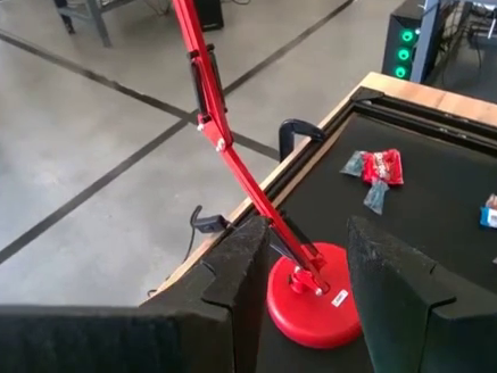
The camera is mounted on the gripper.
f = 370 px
**Scanning sideways across the image, starting from which edge, left or right, would the red sweet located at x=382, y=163 turn up sooner?
[A] right
[B] left**
[A]

**Poking the red sweet so it moves toward the image's vertical centre line: left or right side?
[A] left
[B] right**
[B]

